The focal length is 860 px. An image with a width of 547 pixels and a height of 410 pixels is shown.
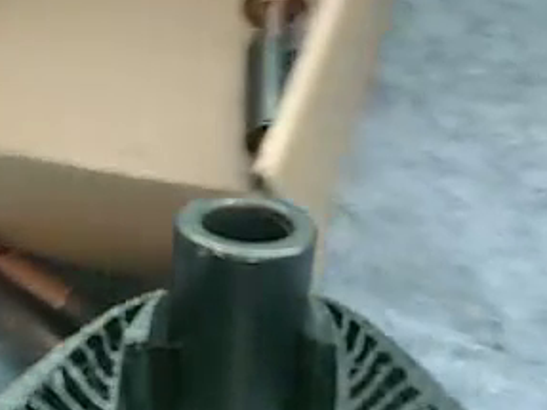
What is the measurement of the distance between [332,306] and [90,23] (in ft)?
0.65

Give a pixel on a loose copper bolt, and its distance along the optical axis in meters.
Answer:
(14, 277), 0.223 meters

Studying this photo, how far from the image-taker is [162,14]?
0.29m

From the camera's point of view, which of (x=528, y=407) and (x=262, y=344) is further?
(x=528, y=407)

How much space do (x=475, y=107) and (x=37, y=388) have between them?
0.582ft

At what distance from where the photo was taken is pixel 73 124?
264mm

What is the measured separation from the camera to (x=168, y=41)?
28.1cm

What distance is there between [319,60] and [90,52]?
11.3 centimetres

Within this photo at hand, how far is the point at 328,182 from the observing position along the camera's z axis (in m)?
0.23

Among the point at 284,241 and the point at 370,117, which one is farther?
the point at 370,117

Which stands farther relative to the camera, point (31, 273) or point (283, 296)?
point (31, 273)

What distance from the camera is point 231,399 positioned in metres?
0.11

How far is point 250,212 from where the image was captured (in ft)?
0.39

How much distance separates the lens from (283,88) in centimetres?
24.1

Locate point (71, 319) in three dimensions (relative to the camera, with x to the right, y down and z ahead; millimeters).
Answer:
(-51, 29, 221)

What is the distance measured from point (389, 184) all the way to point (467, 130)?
0.095 feet

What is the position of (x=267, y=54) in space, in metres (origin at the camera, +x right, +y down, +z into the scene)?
(-0.002, -0.044, 0.250)

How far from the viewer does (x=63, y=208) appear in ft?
0.67
